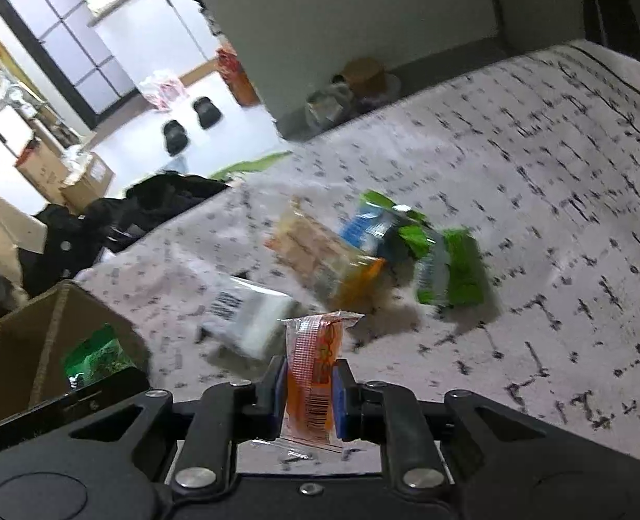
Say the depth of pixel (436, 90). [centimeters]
36.4cm
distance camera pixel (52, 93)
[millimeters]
2360mm
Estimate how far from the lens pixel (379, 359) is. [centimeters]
23.4cm
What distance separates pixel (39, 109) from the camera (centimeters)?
230.9cm
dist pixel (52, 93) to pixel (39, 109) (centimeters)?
16.9cm
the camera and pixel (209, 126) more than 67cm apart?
yes
